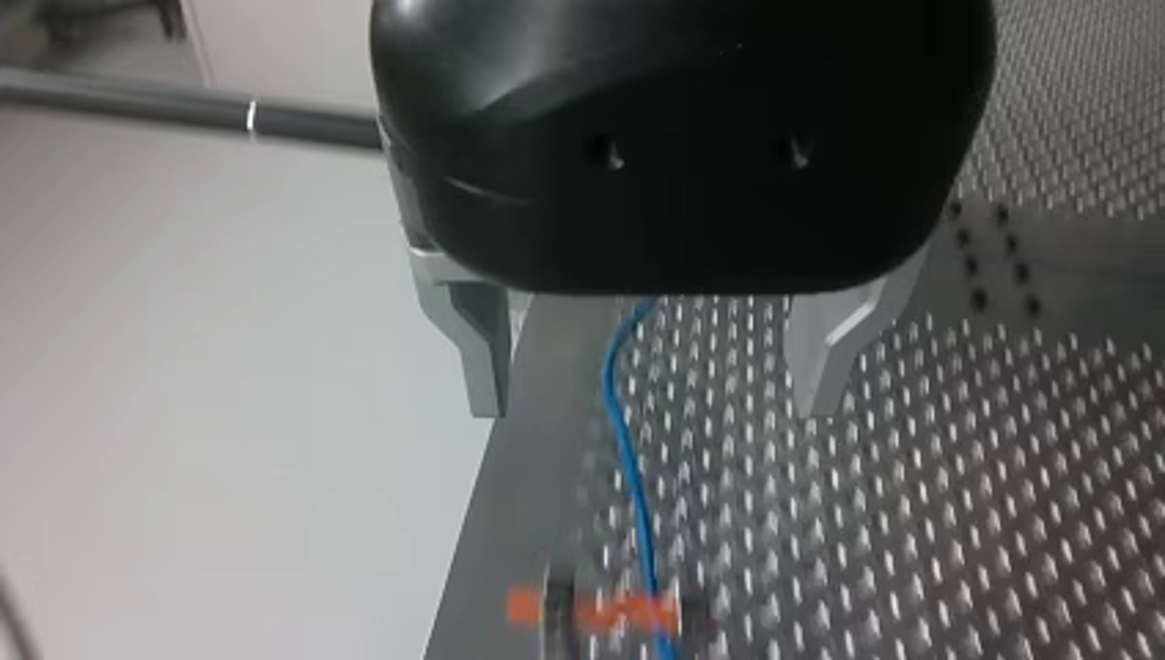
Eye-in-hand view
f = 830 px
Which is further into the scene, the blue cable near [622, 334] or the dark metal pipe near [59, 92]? The dark metal pipe
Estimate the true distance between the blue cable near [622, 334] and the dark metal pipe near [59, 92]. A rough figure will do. 51cm
